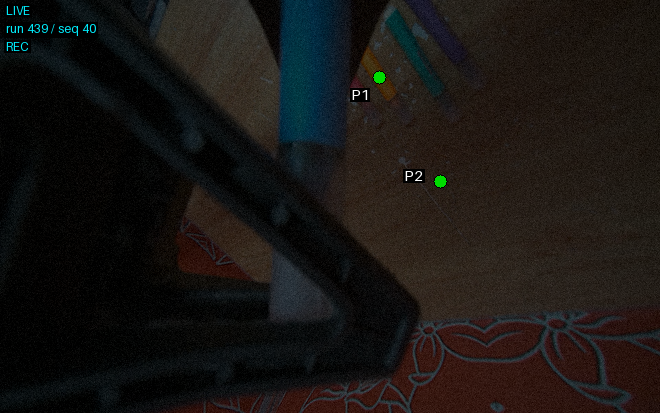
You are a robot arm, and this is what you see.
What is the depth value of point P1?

10.7 inches.

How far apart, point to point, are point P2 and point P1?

6.3 inches.

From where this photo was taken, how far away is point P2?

13.1 inches.

